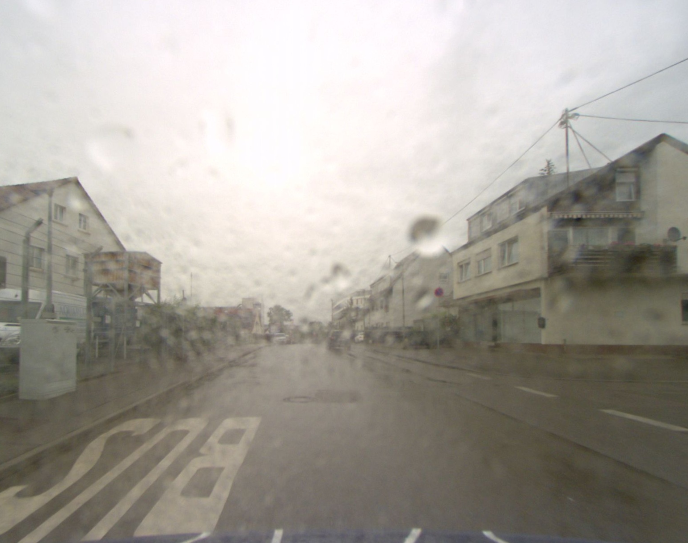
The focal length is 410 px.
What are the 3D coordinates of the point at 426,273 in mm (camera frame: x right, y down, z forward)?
(9120, 479, 50057)

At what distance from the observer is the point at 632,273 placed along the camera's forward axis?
18875mm

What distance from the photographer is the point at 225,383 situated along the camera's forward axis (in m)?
11.2

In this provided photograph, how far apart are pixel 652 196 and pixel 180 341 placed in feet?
71.4

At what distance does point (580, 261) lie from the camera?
18703mm

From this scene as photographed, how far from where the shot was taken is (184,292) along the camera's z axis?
17530 millimetres

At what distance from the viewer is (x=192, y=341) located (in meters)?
19.5

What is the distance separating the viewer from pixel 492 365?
1693 cm

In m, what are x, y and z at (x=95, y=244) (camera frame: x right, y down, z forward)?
(-17.25, -1.92, 26.23)

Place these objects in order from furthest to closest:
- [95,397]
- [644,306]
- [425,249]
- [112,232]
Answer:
[425,249], [112,232], [644,306], [95,397]

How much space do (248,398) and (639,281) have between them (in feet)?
63.7

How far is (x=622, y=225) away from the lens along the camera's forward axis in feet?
68.3

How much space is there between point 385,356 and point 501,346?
6326mm

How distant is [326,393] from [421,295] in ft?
134

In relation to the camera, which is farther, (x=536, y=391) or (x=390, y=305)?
(x=390, y=305)

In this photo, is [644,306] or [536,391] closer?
[536,391]

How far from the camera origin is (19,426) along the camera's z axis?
5.39 m

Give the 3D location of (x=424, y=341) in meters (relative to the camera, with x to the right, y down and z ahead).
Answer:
(5.36, 5.02, 29.19)

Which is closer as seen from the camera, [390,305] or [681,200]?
[681,200]

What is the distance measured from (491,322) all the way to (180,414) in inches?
862

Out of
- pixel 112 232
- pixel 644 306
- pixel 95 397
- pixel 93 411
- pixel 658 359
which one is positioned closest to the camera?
pixel 93 411

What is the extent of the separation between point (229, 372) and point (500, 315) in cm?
1635

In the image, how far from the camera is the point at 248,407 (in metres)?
7.90
